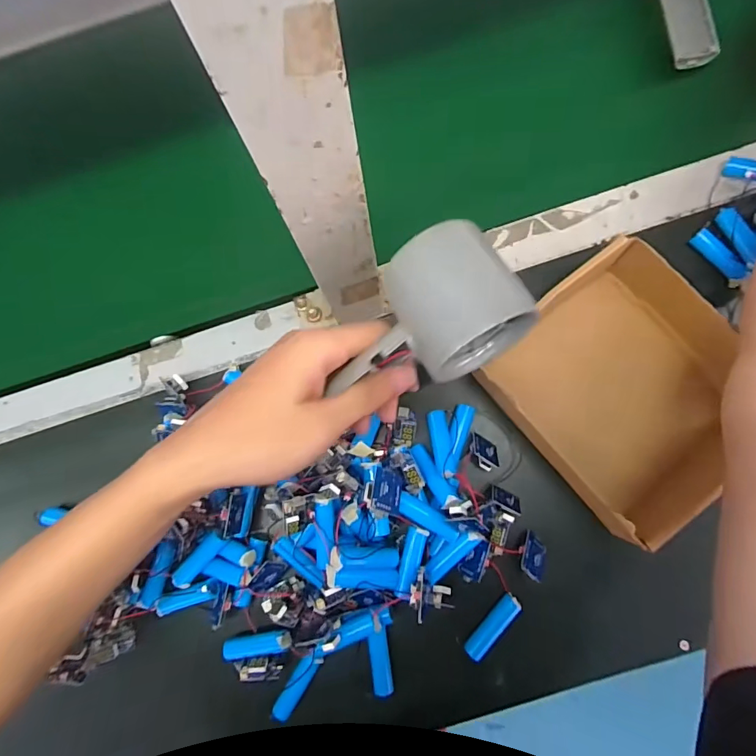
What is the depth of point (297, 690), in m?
0.333
